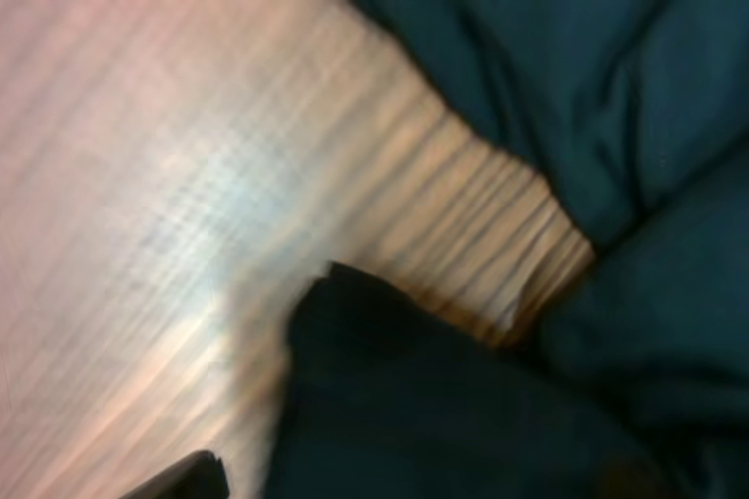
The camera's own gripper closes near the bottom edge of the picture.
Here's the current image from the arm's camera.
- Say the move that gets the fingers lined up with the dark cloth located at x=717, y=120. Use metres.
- That's 0.096m right and 0.051m up.
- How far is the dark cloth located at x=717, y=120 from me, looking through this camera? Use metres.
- I'd estimate 0.163m.
